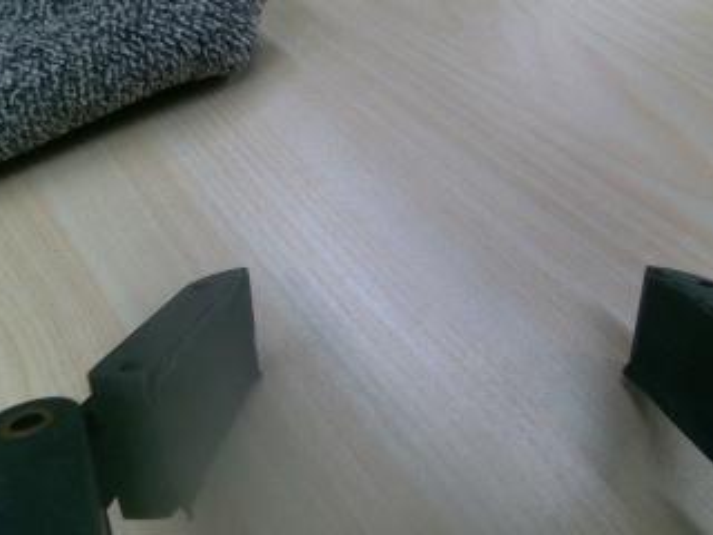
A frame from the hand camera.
> Which would the camera see as farther away: the spot at 357,183 or the spot at 397,397?
The spot at 357,183 is deeper.
> How far apart, point to point, are the spot at 631,90 and the spot at 357,183?
Around 86 millimetres, point to point.
> Please tell me the depth of the spot at 14,290 as seen from the camera.
Its depth is about 121 millimetres.
> Determine whether the spot at 199,32 is located at a distance greater than 70 millimetres from the camera. True or false?
True
> Depth reading at the spot at 384,183?
Estimated at 126 millimetres.
> Let me know the depth of the spot at 306,90.
Roughly 146 millimetres.
> Compute the depth of the spot at 631,90 in camera coordinates.
It's about 135 millimetres away.
